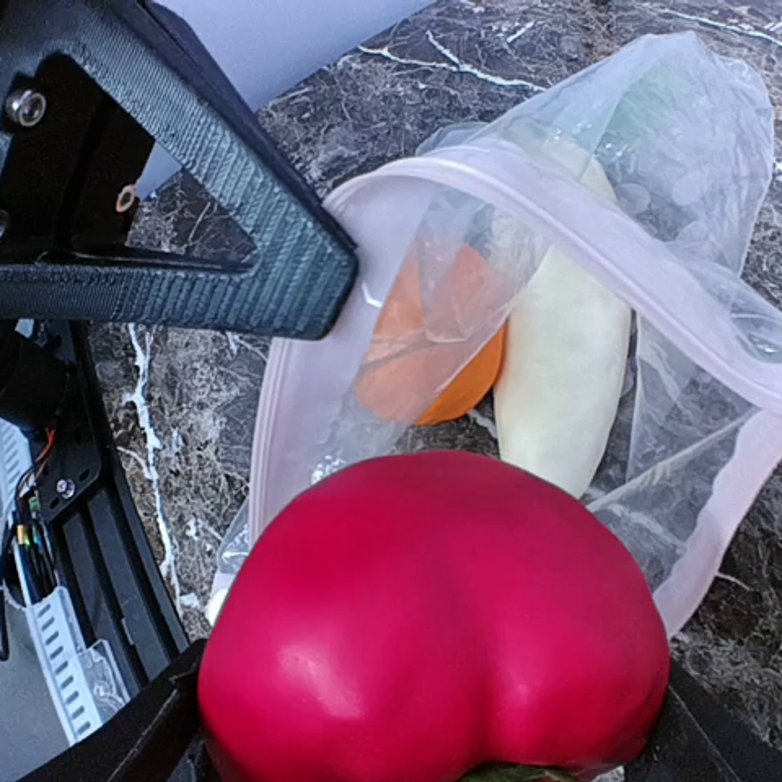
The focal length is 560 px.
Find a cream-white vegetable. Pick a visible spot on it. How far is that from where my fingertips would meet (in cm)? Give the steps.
Where the fingertips would meet: at (425, 675), depth ≈ 9.4 cm
Cream-white vegetable: at (559, 383), depth ≈ 21.7 cm
Ahead = object depth - fingertip depth = 21.7 - 9.4 = 12.3 cm
Right of the fingertips ≈ 5.4 cm
Down from the fingertips ≈ -5.5 cm
Distance = √(ahead² + right² + down²) = √(12.3² + 5.4² + (-5.5)²) = 14.5 cm
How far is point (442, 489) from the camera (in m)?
0.075
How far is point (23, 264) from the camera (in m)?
0.076
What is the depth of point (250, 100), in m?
0.462
